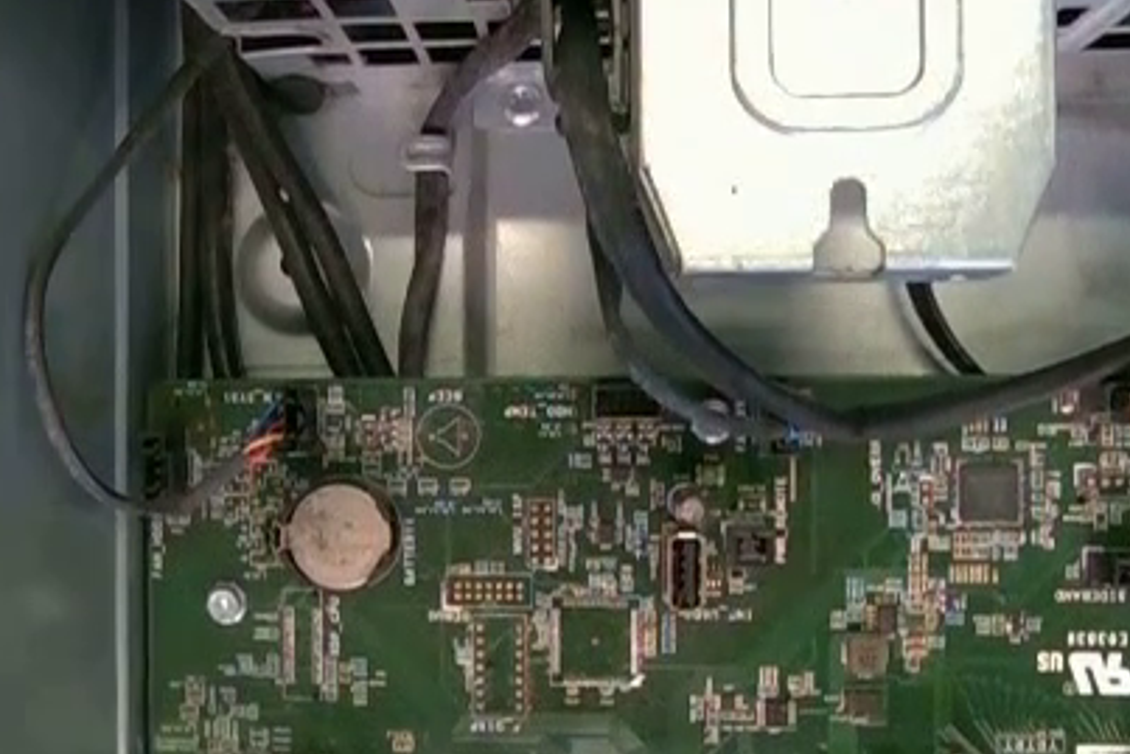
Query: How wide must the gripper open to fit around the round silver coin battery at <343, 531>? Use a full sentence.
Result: The round silver coin battery at <343, 531> is approximately 2.2 cm in width.
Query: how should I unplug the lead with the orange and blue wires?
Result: Grip the connector, don't pull the wires.
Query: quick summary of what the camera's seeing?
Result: The inside of a metal enclosure, with a populated green circuit board at the bottom, black cables running above and across it, and a shiny metal bracket at the top.
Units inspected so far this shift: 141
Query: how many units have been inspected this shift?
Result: 141 units.
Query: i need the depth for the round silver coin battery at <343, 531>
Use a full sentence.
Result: The range from the camera to the round silver coin battery at <343, 531> is 21.1 cm.
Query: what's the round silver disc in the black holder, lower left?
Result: A coin cell battery.
